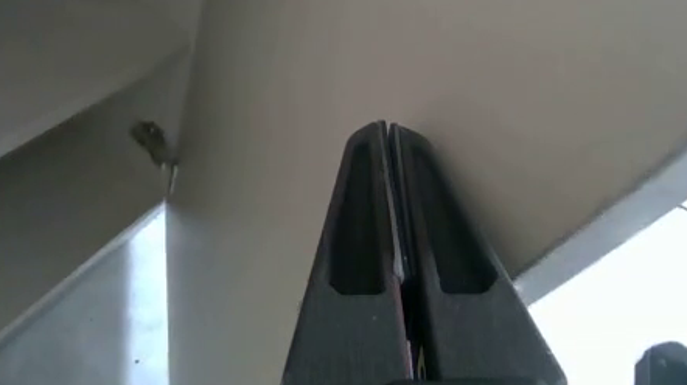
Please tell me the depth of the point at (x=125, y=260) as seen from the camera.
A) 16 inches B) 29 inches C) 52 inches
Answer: B
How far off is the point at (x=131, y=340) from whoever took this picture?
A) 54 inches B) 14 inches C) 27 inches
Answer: C
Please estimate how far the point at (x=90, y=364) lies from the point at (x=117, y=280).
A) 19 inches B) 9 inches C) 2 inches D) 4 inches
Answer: D
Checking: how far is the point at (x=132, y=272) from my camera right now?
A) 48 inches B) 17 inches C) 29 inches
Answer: C
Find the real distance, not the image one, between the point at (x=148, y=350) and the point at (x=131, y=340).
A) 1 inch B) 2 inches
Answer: A
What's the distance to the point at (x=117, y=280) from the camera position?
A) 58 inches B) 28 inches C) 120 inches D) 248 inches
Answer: B
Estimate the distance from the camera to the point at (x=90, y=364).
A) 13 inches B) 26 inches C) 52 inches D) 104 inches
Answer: B
